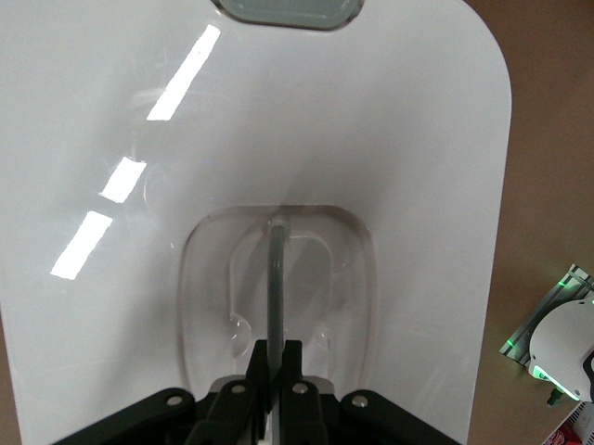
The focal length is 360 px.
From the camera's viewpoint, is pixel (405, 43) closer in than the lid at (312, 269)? yes
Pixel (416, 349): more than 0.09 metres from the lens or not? yes
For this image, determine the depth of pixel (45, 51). 137 millimetres
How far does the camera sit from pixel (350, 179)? 181 millimetres
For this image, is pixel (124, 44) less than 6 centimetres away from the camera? no
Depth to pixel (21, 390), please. 165 millimetres
